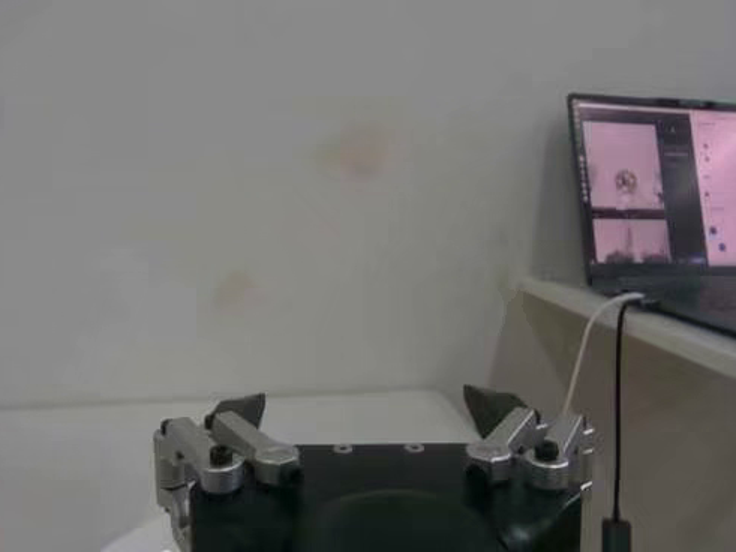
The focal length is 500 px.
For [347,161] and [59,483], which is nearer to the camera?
[59,483]

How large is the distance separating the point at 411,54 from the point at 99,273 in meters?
0.468

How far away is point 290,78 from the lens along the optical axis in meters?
0.595

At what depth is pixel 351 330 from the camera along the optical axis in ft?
2.206

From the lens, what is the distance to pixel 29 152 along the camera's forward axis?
53.8cm

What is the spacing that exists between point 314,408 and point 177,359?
185 millimetres

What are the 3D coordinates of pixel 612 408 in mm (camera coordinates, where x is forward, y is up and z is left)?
(809, -213, -391)

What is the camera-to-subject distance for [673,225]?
0.691 meters

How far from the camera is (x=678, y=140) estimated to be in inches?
28.16

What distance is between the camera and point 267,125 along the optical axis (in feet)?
1.964

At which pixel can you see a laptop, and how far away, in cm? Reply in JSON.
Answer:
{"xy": [696, 201], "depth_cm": 70.7}

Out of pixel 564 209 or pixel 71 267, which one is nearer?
pixel 71 267

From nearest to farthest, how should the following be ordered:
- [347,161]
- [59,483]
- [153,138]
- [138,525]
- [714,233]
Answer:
1. [138,525]
2. [59,483]
3. [153,138]
4. [347,161]
5. [714,233]

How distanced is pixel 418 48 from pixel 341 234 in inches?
9.93

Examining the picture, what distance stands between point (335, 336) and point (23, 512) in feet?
1.251

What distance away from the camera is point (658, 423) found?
2.638ft

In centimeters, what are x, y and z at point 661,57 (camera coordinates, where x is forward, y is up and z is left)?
(72.1, 30.8, -41.5)

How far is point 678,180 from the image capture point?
2.314 feet
